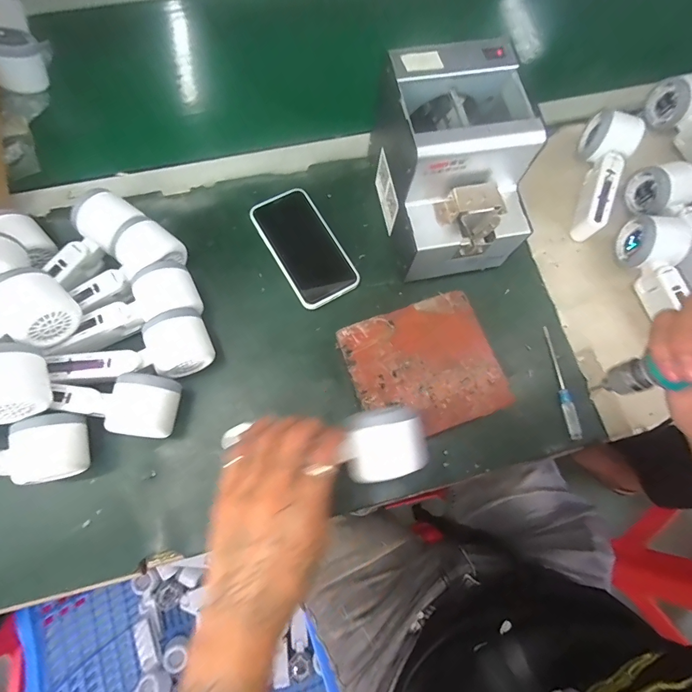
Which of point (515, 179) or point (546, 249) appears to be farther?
point (546, 249)

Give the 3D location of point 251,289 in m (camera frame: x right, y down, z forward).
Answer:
(-0.108, -0.065, 0.457)

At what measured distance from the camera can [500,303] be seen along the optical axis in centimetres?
47.1

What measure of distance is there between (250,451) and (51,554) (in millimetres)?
236

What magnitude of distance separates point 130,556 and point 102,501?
0.059 metres

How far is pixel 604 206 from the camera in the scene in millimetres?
466

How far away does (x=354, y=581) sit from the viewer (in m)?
0.511

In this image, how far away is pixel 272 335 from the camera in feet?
1.463

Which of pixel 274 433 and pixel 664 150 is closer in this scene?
pixel 274 433

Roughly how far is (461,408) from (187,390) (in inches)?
11.23

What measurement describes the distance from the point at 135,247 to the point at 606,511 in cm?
124.3

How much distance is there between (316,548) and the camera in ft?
0.894

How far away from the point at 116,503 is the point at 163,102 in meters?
0.923

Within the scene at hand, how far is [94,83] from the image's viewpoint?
90.2 cm

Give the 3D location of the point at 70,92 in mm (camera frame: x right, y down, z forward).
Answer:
(-623, -573, 904)

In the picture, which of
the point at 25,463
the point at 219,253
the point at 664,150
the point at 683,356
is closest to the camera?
the point at 683,356

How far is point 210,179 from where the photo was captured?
491 millimetres

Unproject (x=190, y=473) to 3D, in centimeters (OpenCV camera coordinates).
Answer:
(-15.8, 13.0, 40.5)

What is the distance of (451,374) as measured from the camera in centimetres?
40.1

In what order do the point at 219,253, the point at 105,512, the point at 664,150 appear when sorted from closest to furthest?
1. the point at 105,512
2. the point at 219,253
3. the point at 664,150

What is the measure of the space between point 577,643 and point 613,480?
900 millimetres

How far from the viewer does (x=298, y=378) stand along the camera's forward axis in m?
0.437
